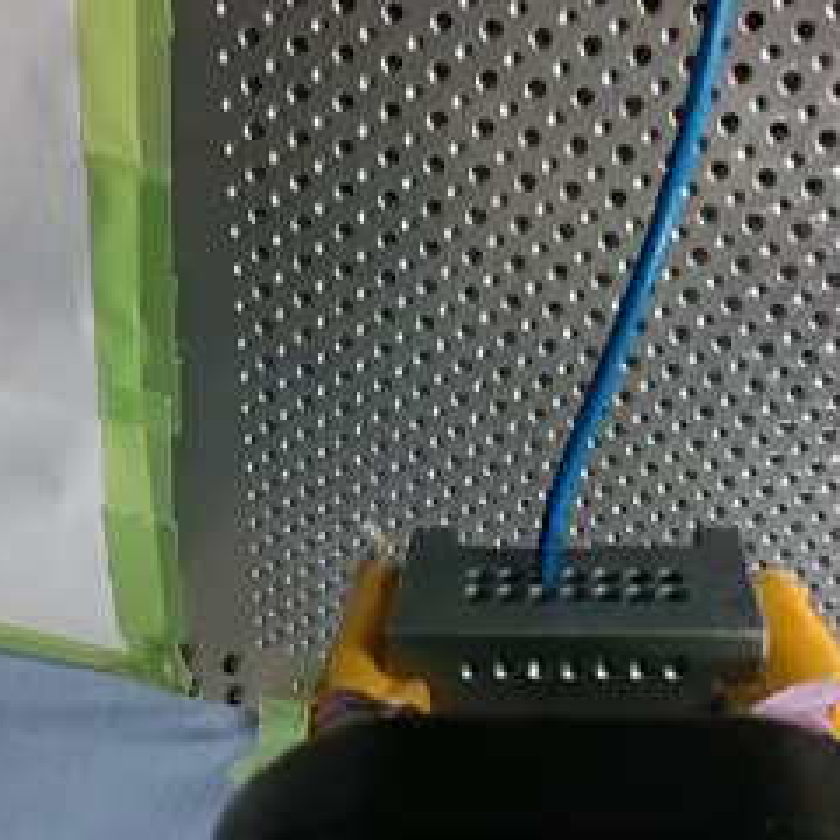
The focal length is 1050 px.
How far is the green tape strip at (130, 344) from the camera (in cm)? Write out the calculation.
Real size ≈ 4.1 cm
Edges: (97, 345), (174, 343)
Size in the image = √((174 - 97)² + (345 - 343)²) = 77 px
Depth = focal length · real size / size in the image = 1050 · 4.1 / 77 = 55.9 cm
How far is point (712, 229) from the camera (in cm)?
45.7
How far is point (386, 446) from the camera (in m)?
0.56
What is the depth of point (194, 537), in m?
0.61
